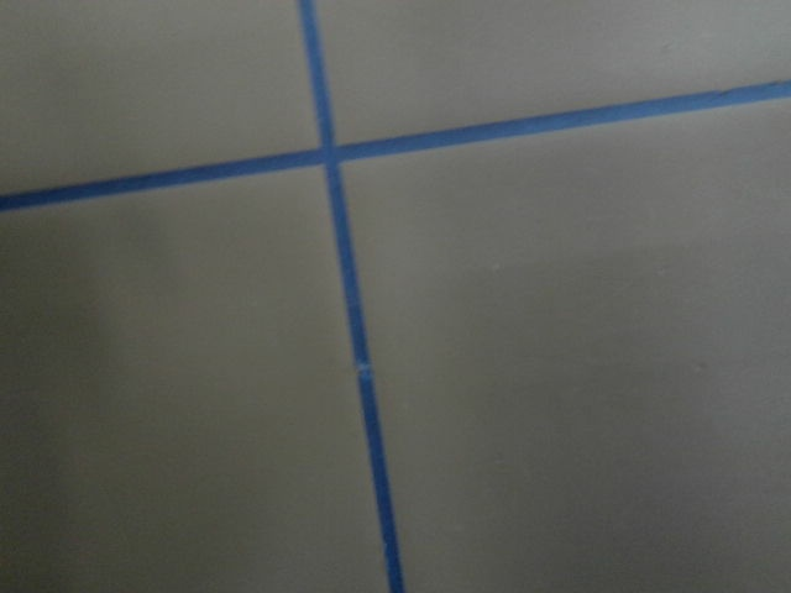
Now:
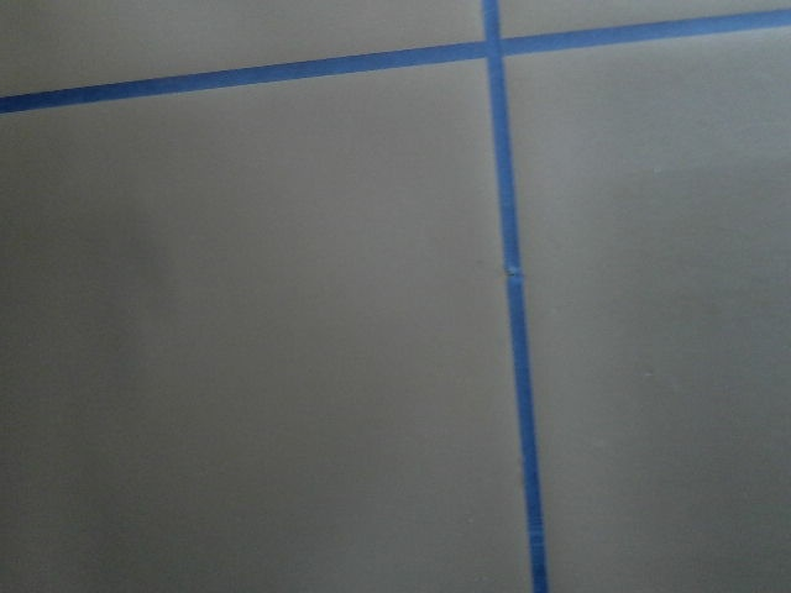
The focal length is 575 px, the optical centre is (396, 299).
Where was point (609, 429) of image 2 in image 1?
[465, 514]
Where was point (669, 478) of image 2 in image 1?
[524, 559]
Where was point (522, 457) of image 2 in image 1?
[383, 544]
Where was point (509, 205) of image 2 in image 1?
[355, 305]
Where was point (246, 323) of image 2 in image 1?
[111, 427]
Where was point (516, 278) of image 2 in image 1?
[366, 375]
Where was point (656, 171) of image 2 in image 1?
[494, 267]
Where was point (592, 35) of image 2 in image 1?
[424, 139]
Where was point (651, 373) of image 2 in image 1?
[501, 460]
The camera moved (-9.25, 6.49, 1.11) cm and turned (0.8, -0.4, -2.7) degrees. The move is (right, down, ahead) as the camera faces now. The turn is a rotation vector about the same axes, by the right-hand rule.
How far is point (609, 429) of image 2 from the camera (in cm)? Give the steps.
In image 1: (465, 514)
Lens distortion: small
With the camera's turn undone = (465, 514) rotated by (-0.8, 0.4, 2.7) degrees = (459, 527)
Shift in x = 459 − 609 = -150 px
Pixels from centre = 459 − 396 = 63 px
Depth = (focal length × move right − pixels from centre × move ahead) / shift = (575 × (-9.25) − 63 × 1.11) / (-150) = (-5318.75 − 69.93) / (-150) = -5388.68 / (-150) = 35.9 cm
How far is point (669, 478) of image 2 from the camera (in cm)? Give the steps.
In image 1: (524, 559)
Lens distortion: small
With the camera's turn undone = (524, 559) rotated by (-0.8, 0.4, 2.7) degrees = (516, 575)
Shift in x = 516 − 669 = -153 px
Pixels from centre = 516 − 396 = 120 px
Depth = (focal length × move right − pixels from centre × move ahead) / shift = (575 × (-9.25) − 120 × 1.11) / (-153) = (-5318.75 − 133.2) / (-153) = -5451.95 / (-153) = 35.6 cm
